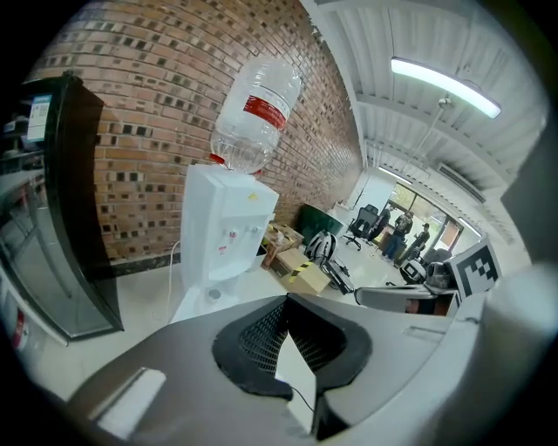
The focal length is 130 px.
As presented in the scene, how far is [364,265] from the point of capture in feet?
7.66

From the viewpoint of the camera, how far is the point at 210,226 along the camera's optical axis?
1.173ft

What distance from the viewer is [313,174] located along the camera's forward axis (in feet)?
5.82

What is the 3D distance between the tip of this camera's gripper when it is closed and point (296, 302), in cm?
2.1

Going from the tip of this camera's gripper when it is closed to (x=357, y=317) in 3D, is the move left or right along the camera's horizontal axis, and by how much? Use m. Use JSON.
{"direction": "right", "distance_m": 0.035}

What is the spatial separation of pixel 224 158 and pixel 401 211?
19.100 feet

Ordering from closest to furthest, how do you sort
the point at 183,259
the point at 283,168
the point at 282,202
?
the point at 183,259
the point at 283,168
the point at 282,202

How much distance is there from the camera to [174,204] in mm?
692

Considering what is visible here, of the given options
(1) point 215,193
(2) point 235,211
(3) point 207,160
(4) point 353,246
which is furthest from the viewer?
(4) point 353,246

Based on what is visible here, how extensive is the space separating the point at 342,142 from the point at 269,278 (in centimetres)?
234.0

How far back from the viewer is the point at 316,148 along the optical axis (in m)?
1.48

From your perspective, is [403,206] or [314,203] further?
[403,206]

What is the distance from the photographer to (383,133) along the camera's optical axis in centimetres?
223.9

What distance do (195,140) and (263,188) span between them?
0.56m

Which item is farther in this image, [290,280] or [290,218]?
[290,218]

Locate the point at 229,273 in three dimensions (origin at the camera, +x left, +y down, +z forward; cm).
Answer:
(22.6, 21.9, 53.6)

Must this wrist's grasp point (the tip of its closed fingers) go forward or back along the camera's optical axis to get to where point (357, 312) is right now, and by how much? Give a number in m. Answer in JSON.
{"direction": "back", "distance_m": 0.045}

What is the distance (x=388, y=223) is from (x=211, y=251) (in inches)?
221.50

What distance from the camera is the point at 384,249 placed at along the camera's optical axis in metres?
3.36

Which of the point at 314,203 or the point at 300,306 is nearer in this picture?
the point at 300,306

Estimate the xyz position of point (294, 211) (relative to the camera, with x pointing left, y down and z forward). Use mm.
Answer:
(-196, -194, 1928)

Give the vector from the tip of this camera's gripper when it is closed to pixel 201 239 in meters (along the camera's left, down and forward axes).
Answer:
(0.261, -0.006, 0.272)

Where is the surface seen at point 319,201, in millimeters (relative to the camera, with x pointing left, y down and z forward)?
(-759, -448, 2509)

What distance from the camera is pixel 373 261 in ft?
8.80

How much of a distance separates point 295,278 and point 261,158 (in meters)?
0.97

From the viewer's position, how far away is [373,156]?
130.89 inches

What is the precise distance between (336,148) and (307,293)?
2137mm
